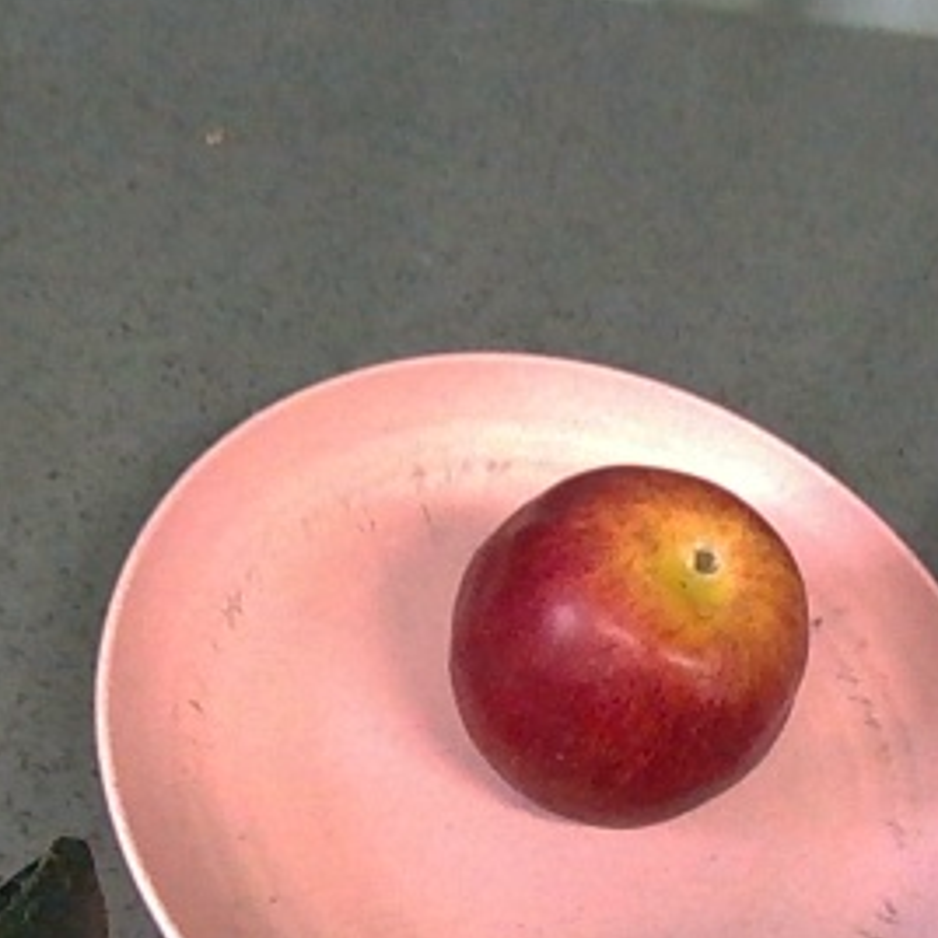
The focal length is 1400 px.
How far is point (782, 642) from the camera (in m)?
0.305
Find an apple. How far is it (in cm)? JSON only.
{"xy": [635, 614], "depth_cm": 29.2}
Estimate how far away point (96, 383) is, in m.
0.386
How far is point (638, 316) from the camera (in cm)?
46.8
